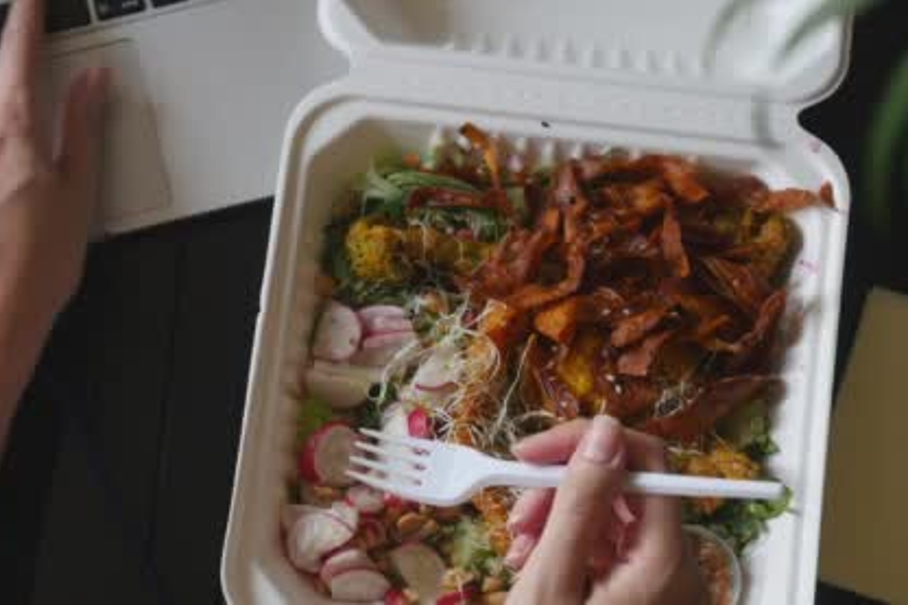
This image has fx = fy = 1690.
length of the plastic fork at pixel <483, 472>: 0.156m
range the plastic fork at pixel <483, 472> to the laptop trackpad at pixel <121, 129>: 0.198m
